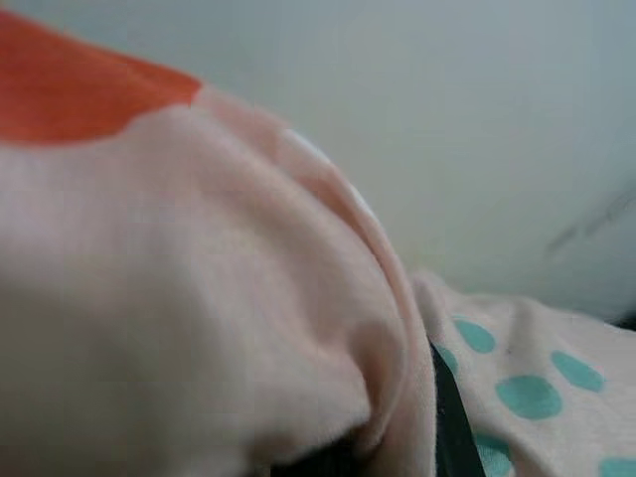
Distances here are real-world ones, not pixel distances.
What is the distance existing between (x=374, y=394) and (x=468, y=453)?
0.054 feet

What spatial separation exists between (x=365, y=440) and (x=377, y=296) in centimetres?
2.4

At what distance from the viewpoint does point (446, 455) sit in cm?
6.0

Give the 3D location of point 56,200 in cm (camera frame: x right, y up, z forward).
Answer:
(-4.9, 0.6, 7.4)

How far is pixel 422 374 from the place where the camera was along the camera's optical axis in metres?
0.066

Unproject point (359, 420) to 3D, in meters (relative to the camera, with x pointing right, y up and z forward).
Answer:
(0.007, -0.030, 0.064)

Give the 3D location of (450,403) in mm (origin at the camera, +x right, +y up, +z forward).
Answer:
(22, -28, 67)

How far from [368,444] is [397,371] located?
1.3 cm

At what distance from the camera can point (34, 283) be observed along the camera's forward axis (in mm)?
67

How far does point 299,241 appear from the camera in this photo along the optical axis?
0.065m

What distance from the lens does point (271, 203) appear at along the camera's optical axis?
0.066 metres

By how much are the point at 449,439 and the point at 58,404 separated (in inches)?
2.45

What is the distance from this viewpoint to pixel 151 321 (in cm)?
6.7

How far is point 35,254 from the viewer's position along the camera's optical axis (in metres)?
0.069

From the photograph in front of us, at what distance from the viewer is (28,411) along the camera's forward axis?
2.53 inches

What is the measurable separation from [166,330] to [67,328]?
0.016m

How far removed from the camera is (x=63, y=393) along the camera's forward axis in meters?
0.065

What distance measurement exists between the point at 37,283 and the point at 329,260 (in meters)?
0.049
